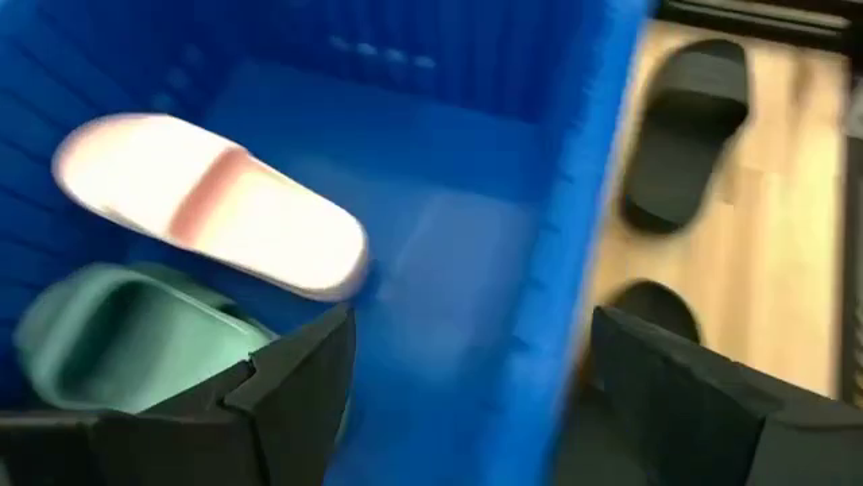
- hey, in this photo is the pink slide at (169, 180) on the left or right side of the black slide at (696, 110)?
= left
- Down or up in the image: which way moves the gripper away from the black slide at (696, 110)?
= down
